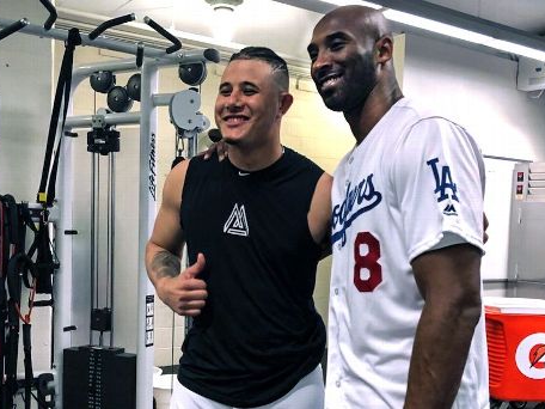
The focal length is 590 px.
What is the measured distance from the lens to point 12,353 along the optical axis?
10.2 ft

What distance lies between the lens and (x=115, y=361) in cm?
318

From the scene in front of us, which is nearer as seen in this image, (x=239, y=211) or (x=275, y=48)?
(x=239, y=211)

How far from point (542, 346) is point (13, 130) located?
10.5 feet

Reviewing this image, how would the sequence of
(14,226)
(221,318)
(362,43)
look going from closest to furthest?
(362,43) → (221,318) → (14,226)

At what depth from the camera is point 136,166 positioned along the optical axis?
436cm

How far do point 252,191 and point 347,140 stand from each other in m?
4.10

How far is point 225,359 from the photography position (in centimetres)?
155

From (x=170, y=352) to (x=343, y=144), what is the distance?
2.45 meters

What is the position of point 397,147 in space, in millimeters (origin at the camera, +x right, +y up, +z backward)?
(225, 102, -1055)

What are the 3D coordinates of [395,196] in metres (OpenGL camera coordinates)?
(0.22, 0.01, -1.05)

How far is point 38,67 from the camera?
374cm

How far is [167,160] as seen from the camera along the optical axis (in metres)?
4.89

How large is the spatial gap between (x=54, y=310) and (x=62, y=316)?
2.6 inches

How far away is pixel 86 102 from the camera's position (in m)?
4.50

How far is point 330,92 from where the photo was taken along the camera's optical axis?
1202mm

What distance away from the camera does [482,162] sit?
1.05 metres

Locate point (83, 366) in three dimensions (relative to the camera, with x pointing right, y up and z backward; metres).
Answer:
(-1.02, -0.87, -3.26)

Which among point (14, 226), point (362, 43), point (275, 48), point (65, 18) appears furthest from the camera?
point (275, 48)

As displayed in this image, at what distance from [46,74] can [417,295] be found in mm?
3326

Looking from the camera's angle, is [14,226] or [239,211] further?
[14,226]

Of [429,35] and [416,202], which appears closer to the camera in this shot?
[416,202]

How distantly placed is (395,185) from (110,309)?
8.93 ft
